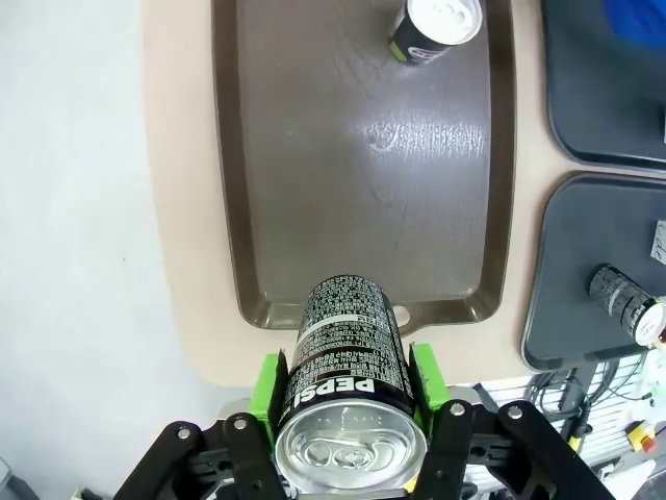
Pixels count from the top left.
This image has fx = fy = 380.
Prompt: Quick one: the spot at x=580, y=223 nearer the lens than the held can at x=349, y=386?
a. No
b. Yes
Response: a

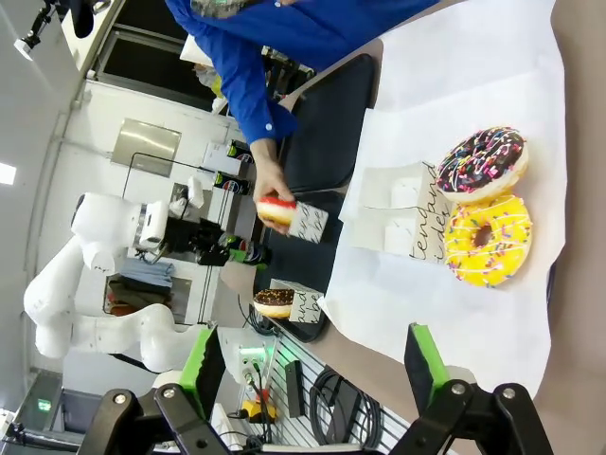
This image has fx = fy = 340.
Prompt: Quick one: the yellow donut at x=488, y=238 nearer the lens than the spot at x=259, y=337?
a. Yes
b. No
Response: a

